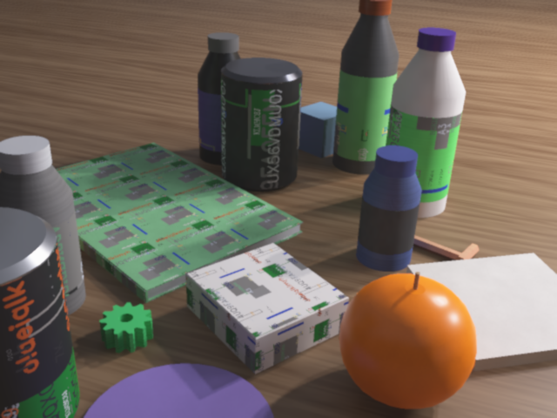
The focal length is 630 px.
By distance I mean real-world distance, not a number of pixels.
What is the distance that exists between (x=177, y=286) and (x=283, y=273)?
8.1 cm

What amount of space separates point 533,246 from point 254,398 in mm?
291

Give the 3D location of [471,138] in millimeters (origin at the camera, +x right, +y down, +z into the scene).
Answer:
(226, -83, 742)

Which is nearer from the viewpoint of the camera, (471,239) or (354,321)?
(354,321)

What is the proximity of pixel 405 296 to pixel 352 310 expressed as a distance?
0.030 meters

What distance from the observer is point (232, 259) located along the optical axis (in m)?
0.440

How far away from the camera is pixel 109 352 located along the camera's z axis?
39.2 cm

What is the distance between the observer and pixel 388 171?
45.3 cm

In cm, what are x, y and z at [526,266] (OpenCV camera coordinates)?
(18.7, 4.4, 47.9)

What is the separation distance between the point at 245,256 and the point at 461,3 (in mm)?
1330

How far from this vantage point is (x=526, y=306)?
1.424ft

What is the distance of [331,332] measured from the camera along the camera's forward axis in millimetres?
409

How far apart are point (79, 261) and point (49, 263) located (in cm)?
13.3

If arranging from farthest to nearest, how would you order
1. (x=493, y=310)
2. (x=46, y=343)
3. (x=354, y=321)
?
(x=493, y=310) > (x=354, y=321) > (x=46, y=343)

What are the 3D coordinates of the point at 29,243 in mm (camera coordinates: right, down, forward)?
(-115, 16, 293)

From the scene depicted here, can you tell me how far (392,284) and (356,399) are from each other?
72mm

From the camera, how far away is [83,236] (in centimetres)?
49.4

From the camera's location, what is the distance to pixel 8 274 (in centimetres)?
27.4

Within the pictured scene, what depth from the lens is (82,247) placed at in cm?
49.4

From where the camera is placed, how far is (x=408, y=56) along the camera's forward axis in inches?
42.31

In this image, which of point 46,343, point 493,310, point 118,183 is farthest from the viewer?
point 118,183

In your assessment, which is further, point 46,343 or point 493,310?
point 493,310

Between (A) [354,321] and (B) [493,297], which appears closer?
(A) [354,321]
